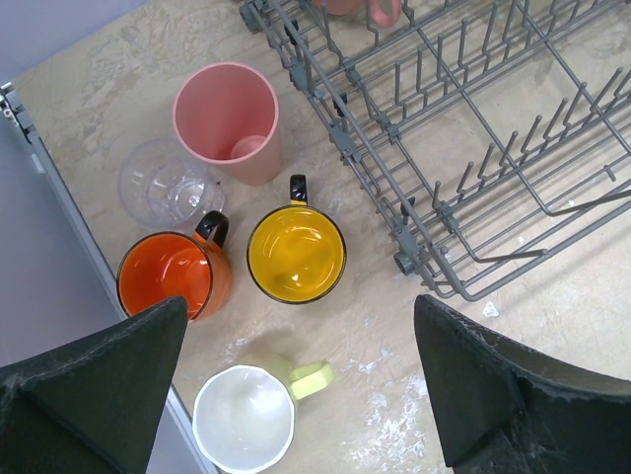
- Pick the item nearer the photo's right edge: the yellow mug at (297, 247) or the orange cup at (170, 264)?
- the yellow mug
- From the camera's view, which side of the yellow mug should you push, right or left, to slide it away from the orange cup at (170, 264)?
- left
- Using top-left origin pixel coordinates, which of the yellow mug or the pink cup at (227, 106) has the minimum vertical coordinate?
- the pink cup
